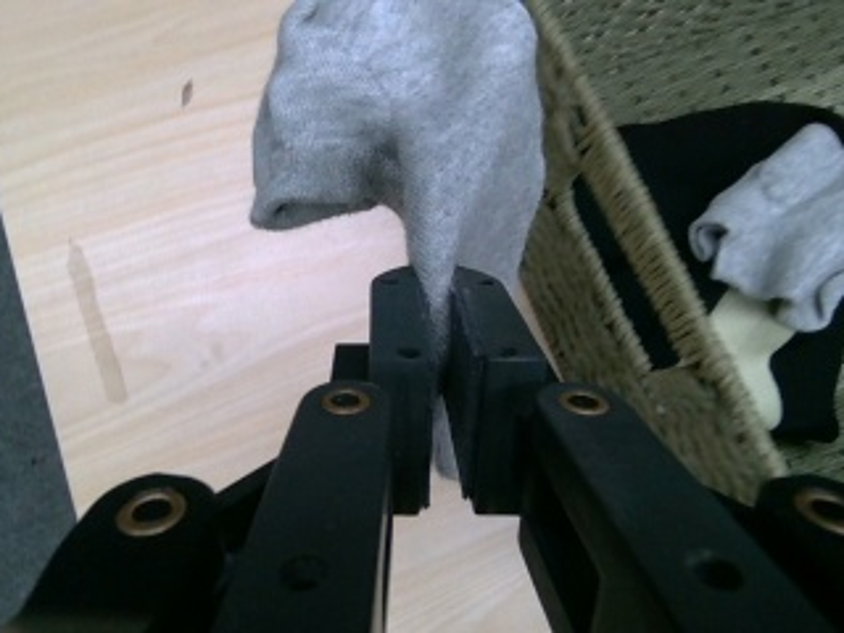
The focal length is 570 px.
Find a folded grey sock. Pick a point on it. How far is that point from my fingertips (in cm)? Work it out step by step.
Where the fingertips would meet: at (444, 327), depth ≈ 11.2 cm
Folded grey sock: at (803, 220), depth ≈ 24.7 cm
Forward = object depth − fingertip depth = 24.7 − 11.2 = 13.5 cm
Right of the fingertips ≈ 16.9 cm
Down from the fingertips ≈ -4.4 cm
Straight-line distance = √(forward² + right² + down²) = √(13.5² + 16.9² + (-4.4)²) = 22.1 cm
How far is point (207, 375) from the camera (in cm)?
28.3
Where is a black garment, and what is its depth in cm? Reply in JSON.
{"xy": [689, 159], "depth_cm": 30.3}
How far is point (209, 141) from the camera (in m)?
0.31
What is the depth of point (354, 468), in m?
0.06
